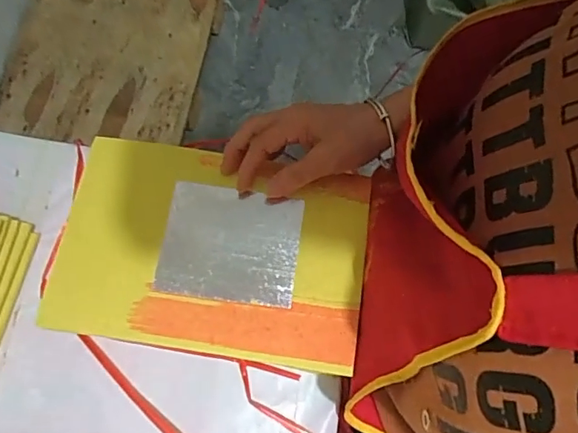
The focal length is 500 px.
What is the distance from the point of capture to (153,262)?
378 millimetres

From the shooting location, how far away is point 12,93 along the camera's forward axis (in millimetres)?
1450

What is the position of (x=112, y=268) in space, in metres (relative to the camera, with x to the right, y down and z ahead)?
(-0.133, 0.039, 0.375)

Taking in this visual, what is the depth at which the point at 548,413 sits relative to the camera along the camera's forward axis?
0.171 meters

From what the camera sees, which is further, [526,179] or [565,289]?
[526,179]

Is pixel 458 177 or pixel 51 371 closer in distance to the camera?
pixel 458 177

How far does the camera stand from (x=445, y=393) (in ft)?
0.744

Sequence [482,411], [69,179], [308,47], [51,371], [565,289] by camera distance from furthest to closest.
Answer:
1. [308,47]
2. [69,179]
3. [51,371]
4. [482,411]
5. [565,289]

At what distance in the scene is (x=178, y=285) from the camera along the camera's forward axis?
37.4 centimetres

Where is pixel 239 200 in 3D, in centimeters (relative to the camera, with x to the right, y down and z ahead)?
(-4.0, -1.3, 40.1)

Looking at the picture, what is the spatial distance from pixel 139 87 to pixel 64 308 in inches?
46.77

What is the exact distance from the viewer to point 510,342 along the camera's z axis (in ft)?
0.611

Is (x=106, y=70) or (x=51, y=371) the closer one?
(x=51, y=371)

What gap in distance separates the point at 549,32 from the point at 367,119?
0.567 feet

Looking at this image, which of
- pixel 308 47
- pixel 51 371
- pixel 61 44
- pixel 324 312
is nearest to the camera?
pixel 324 312

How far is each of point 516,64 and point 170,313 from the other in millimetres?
277

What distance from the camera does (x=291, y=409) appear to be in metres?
0.433

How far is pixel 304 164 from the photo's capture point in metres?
0.379

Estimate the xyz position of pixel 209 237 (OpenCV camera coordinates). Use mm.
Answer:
(-62, 16, 389)

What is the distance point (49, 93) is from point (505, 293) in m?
1.470

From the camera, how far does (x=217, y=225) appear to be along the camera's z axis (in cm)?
39.3

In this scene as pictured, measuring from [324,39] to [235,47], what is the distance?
0.934 feet

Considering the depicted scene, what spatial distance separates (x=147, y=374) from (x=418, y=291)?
0.296m
